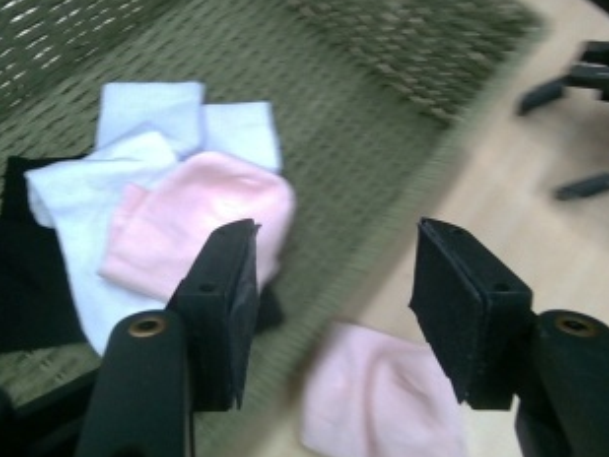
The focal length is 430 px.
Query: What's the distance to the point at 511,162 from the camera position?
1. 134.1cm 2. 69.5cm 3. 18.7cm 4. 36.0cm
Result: 4
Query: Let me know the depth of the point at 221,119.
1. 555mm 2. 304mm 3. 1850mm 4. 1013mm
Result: 2
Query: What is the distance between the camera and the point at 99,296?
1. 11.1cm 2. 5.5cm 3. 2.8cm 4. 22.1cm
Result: 4
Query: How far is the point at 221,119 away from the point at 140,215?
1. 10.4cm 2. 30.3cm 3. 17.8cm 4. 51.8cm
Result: 1
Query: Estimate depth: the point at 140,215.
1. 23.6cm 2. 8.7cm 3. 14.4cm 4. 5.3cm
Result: 1
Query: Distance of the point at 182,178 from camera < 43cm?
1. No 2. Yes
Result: 2
